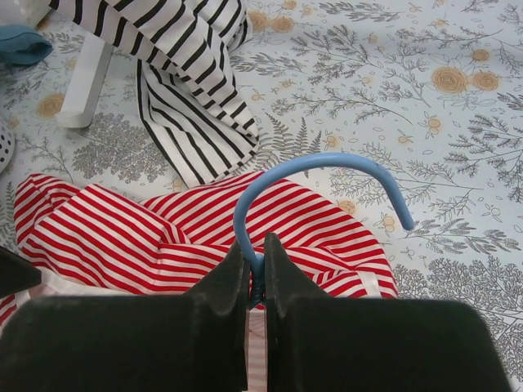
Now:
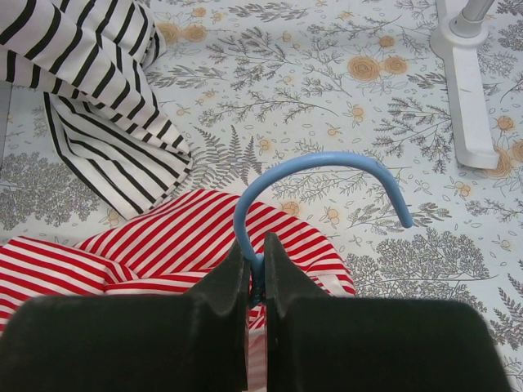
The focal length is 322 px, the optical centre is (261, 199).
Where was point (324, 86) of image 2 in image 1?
[402, 92]
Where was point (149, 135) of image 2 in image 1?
[224, 113]
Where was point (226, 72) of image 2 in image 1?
[306, 65]
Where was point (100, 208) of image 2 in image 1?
[167, 174]
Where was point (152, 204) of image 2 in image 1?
[214, 178]
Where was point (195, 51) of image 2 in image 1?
[279, 42]
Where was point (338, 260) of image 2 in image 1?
[387, 267]
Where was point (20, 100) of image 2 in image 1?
[117, 67]
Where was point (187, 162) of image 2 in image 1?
[254, 145]
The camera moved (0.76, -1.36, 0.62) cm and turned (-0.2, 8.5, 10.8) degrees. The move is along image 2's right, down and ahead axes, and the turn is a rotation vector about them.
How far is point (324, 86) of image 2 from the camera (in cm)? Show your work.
Match in image 1: (402, 92)
Lens distortion: small
Corrected for the turn = (402, 92) rotated by (0.2, -8.5, -10.8) degrees = (327, 77)
Parallax in y = 77 - 86 = -9 px, too small to triangulate
Depth ≈ 38.8 cm
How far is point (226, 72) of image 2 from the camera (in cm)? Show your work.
Match in image 1: (306, 65)
Lens distortion: small
Corrected for the turn = (306, 65) rotated by (0.2, -8.5, -10.8) degrees = (232, 63)
Parallax in y = 63 - 72 = -9 px, too small to triangulate
Depth ≈ 39.7 cm
